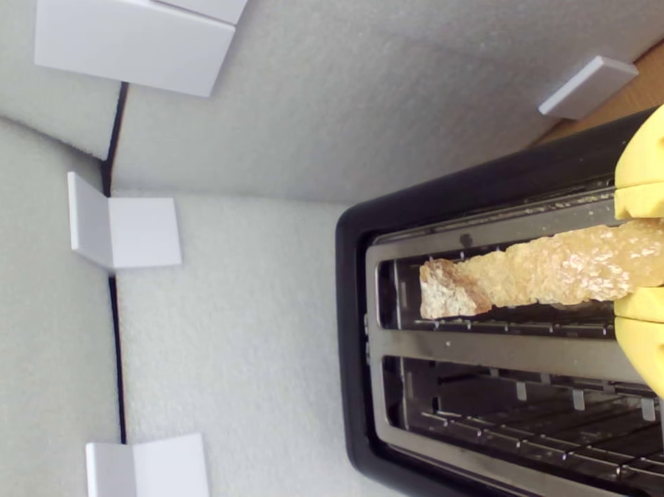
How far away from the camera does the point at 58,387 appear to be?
37.6 centimetres

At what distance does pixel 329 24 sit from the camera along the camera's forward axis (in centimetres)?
40.7

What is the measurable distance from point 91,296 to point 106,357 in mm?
55

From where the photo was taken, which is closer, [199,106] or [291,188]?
[199,106]

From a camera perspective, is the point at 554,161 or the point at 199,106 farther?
the point at 199,106

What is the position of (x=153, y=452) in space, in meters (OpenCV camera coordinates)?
(-0.144, 0.165, 0.413)

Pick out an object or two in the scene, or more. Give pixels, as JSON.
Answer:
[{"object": "bread", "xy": [572, 269]}]

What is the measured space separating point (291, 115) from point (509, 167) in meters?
0.244

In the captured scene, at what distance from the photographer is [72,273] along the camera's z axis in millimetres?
439

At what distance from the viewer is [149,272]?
506 millimetres

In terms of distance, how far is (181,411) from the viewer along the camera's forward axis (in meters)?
0.443

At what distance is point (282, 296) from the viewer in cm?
54.6

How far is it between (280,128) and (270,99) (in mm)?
41

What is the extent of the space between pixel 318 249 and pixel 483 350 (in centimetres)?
31.1

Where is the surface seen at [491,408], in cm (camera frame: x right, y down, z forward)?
(12.8, 12.9, 40.9)

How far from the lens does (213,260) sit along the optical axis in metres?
0.538

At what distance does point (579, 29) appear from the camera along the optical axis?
459mm

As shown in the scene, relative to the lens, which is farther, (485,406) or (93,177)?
(93,177)
